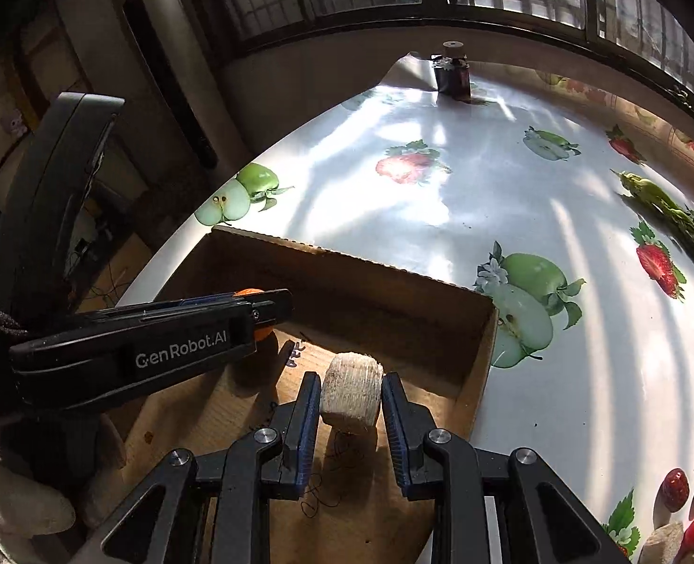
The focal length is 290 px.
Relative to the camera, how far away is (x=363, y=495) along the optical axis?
0.371 ft

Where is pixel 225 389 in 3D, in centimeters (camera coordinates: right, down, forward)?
(-7.6, 6.6, 16.0)

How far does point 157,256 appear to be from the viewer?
226 mm

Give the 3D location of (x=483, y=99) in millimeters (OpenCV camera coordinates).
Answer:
(218, -301, 364)

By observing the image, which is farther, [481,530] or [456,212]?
[456,212]

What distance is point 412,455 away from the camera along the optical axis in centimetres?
6.9

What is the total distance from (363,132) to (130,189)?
1.73 meters

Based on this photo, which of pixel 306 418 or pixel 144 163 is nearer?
pixel 306 418

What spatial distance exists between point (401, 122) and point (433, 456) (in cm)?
37.5

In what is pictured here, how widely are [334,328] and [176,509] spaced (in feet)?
0.44

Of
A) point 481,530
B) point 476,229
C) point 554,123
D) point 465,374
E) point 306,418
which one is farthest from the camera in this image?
point 554,123

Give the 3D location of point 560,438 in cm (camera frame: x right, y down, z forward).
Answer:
(11.5, 8.0, 10.5)

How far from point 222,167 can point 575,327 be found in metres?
1.89

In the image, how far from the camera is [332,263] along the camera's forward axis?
0.16 m

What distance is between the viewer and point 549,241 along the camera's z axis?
7.11 inches

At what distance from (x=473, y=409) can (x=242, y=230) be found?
0.18 m

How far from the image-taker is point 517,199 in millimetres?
212

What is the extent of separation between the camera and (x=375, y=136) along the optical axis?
31.9 centimetres

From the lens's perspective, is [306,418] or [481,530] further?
[306,418]

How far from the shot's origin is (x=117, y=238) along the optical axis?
1225 mm

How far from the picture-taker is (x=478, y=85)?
383 mm

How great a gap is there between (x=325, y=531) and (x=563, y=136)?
474 millimetres

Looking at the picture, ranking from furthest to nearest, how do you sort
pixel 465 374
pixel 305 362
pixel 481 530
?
pixel 305 362, pixel 465 374, pixel 481 530
